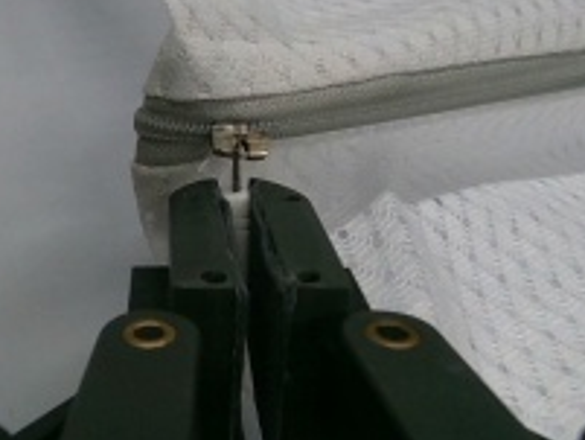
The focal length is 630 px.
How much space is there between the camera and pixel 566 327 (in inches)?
5.65

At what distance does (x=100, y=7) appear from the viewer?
0.172m

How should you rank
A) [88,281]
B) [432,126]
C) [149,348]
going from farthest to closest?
1. [432,126]
2. [88,281]
3. [149,348]

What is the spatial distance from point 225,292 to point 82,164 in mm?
71

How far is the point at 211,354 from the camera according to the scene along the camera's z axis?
0.262 feet

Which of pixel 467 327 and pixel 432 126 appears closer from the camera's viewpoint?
pixel 467 327

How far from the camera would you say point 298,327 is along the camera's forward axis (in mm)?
78

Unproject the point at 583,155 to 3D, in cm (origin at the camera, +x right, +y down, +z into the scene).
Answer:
(8.5, -1.9, 20.7)

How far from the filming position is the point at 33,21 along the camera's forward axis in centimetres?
15.9

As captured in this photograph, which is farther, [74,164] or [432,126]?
[432,126]

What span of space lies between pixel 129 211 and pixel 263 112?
0.035 meters

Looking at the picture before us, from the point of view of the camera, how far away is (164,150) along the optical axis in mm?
117

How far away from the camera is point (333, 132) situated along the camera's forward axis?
167 mm

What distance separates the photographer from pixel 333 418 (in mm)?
79

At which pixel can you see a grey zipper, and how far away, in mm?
(484, 97), 199 mm

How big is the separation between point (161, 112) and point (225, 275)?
0.045m

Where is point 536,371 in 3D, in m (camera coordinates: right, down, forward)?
(0.044, 0.028, 0.127)
